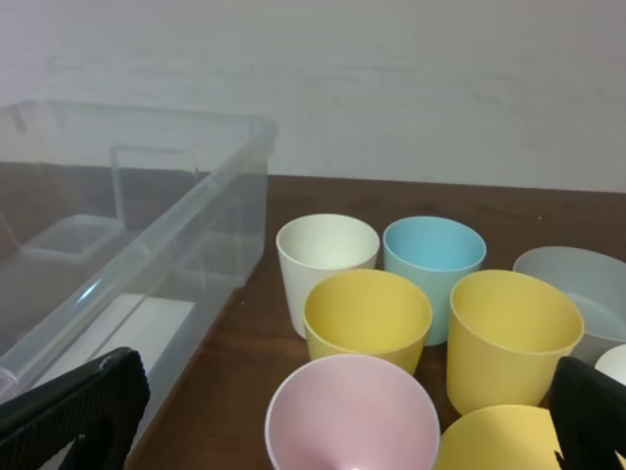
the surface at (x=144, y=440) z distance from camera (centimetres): 27.1
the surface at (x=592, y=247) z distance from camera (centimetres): 45.0
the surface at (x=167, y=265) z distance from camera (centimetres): 23.3
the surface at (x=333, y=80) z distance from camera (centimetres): 54.3
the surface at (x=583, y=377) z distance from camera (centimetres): 7.9
